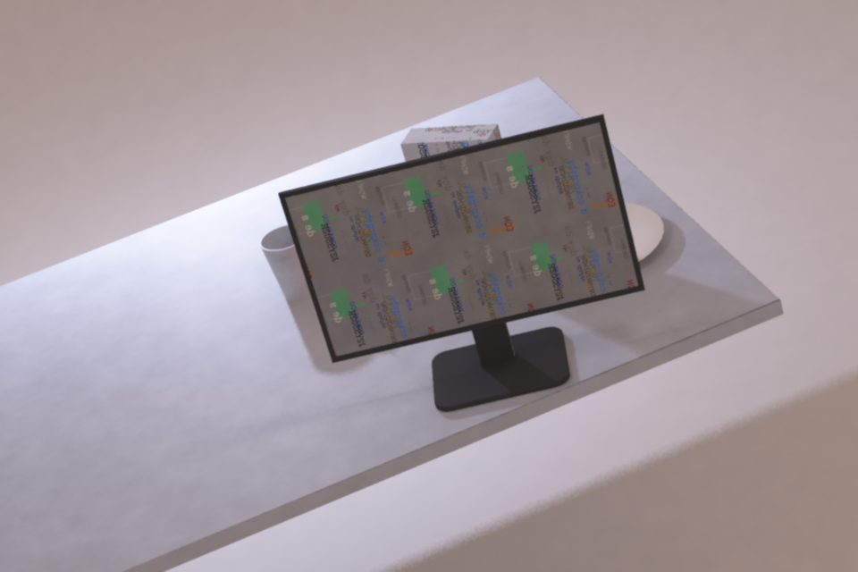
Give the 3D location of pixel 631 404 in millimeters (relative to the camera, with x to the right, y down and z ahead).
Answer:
(408, 239, 4627)

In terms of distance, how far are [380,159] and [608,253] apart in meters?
0.948

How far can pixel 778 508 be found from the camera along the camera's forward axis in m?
4.225

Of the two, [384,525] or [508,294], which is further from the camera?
[384,525]

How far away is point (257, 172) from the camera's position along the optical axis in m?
5.942

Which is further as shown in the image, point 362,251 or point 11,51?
point 11,51

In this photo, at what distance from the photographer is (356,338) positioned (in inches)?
143.23

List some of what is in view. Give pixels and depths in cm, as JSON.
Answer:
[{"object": "monitor", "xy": [469, 255], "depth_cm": 356.9}]

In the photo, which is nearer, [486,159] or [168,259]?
[486,159]

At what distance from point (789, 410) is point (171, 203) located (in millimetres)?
2037

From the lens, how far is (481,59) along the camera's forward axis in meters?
6.185

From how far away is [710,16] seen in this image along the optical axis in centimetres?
605.8

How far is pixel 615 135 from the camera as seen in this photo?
18.452 feet

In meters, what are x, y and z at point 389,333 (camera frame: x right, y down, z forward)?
(-0.063, 0.076, 3.636)

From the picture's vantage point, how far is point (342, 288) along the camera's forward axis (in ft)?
11.781

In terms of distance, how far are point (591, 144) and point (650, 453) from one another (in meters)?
1.142

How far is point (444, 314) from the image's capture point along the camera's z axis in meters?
3.622

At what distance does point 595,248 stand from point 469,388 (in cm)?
30.3
